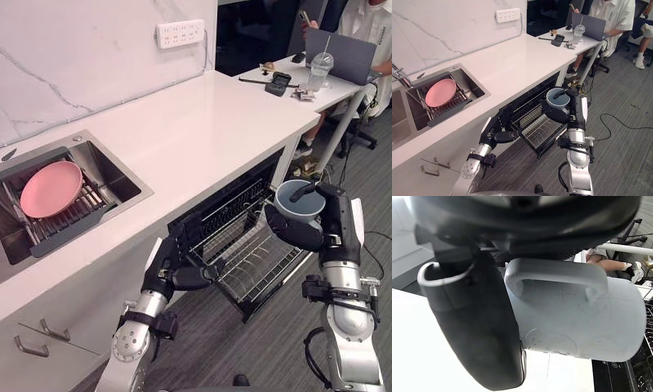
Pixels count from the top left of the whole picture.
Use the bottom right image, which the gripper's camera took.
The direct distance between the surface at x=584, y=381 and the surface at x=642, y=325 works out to 27.5cm.
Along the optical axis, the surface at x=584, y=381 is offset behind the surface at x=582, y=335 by 19.8cm.
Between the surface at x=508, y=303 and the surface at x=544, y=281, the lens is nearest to the surface at x=508, y=303.
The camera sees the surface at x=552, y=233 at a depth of 4.7cm.
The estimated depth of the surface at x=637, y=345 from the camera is 7.7cm.
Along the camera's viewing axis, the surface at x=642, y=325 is 7.6cm out.
